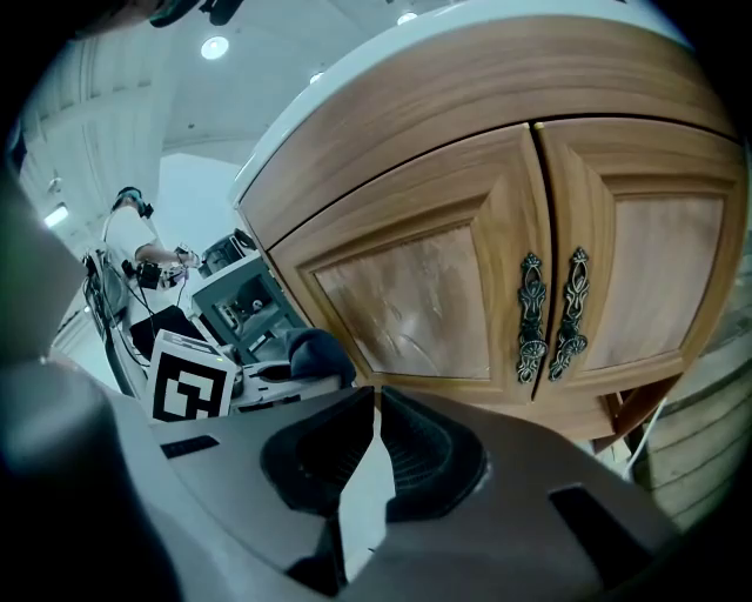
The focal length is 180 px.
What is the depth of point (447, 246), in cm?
12.4
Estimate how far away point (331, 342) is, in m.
0.211
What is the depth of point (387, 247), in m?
0.143
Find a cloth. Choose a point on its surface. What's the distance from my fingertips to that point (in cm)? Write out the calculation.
Where the fingertips would meet: pixel (366, 384), depth ~ 10.7 cm
Cloth: pixel (314, 352), depth ~ 19.4 cm
Ahead = object depth - fingertip depth = 19.4 - 10.7 = 8.7 cm
Right of the fingertips ~ -6.5 cm
Down from the fingertips ~ 0.6 cm
Distance = sqrt(ahead**2 + right**2 + down**2) = sqrt(8.7**2 + (-6.5)**2 + 0.6**2) = 10.9 cm
